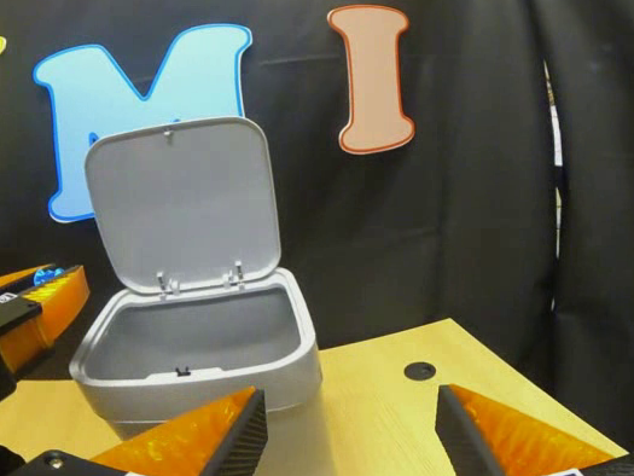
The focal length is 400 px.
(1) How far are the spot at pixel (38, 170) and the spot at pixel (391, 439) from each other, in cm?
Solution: 68.1
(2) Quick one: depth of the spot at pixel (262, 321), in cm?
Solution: 43.0
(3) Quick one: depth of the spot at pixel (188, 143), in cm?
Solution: 34.1
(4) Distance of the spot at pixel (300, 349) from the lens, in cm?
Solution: 25.8
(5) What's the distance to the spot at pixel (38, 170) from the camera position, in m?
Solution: 0.479
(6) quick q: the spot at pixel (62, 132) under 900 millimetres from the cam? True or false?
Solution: True.
